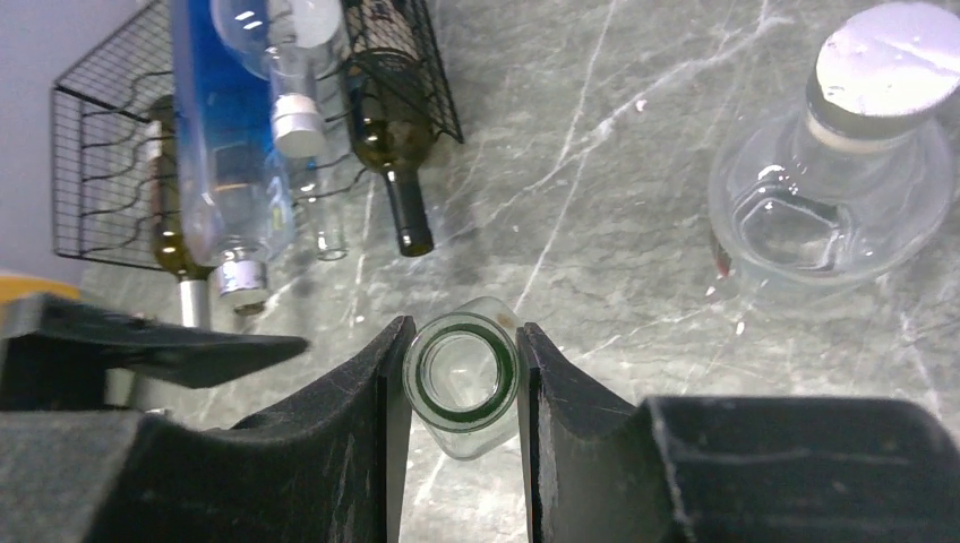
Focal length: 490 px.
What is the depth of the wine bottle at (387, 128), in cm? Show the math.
Physical span ≈ 7.1 cm
Edges: (350, 134), (430, 122)
Apparent span = √((430 - 350)² + (134 - 122)²) = 81 px
Distance = focal length · physical span / apparent span = 490 · 7.1 / 81 = 43.0 cm
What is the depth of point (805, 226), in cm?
20.4
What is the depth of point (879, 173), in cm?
16.6
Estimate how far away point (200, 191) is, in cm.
33.4
